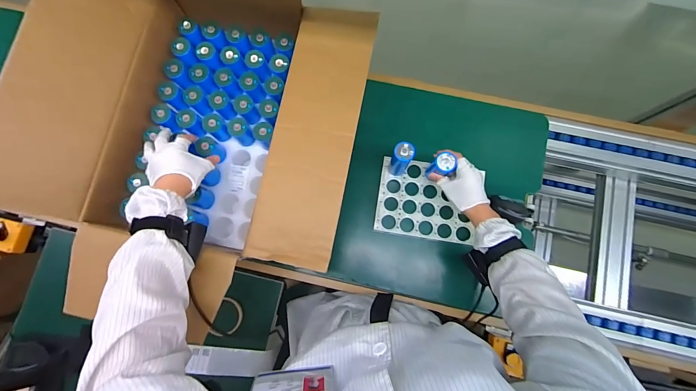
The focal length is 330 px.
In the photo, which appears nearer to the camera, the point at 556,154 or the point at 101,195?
the point at 101,195

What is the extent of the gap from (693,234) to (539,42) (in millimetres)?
1159

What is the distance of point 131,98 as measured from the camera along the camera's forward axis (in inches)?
24.27

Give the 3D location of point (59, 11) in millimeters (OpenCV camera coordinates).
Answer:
(-464, -296, 524)

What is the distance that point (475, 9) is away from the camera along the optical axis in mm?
2041

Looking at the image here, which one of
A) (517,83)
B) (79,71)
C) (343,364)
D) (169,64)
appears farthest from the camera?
(517,83)

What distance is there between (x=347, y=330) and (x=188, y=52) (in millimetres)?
621

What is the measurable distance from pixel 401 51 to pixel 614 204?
1.857 meters

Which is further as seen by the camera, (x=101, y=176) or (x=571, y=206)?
(x=571, y=206)

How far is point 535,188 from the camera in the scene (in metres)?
0.810

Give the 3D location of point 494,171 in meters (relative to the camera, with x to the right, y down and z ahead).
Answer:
(0.418, -0.067, 0.929)

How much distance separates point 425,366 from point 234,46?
0.660m

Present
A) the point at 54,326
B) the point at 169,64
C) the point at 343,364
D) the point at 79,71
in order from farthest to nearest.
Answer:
the point at 54,326 > the point at 169,64 > the point at 79,71 > the point at 343,364

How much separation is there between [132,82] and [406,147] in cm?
53.5

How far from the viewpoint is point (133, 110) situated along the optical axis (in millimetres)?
627

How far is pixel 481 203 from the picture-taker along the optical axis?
0.620m

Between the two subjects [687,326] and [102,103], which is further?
[687,326]

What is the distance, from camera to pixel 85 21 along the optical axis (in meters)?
0.558

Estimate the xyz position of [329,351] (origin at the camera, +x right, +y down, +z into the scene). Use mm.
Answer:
(-26, 213, 442)

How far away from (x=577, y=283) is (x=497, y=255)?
762 mm

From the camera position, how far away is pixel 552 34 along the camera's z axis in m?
1.716

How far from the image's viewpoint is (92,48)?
57.7 cm

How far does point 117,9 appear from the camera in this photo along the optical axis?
0.588 m
